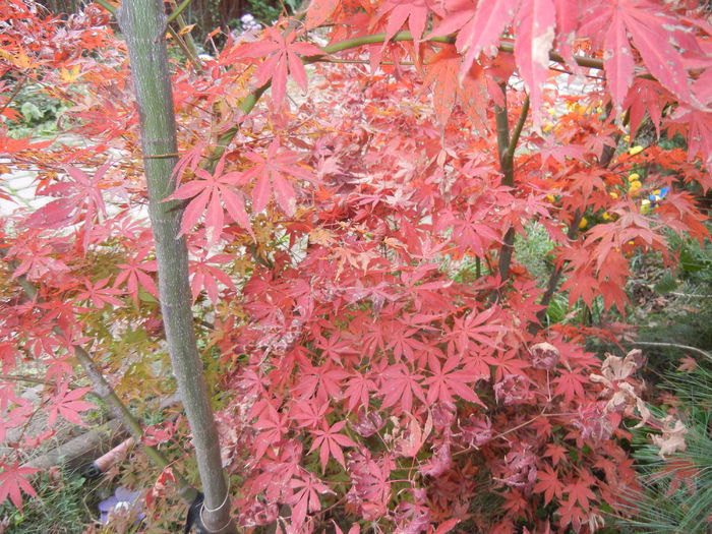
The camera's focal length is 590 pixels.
The red maple leaf at column 212, row 200 lies at roughly 0.463 metres from the camera.
Given the green stem at column 356, row 44 and the point at column 497, row 198, the farther one from the lens is the point at column 497, row 198.
The range from the camera to the point at column 610, row 23 is 0.340 metres.
Measured from the camera, the point at column 72, row 246 is 0.670 metres away.
Judging by eye, the point at column 600, row 30 is 0.342 metres from the camera.
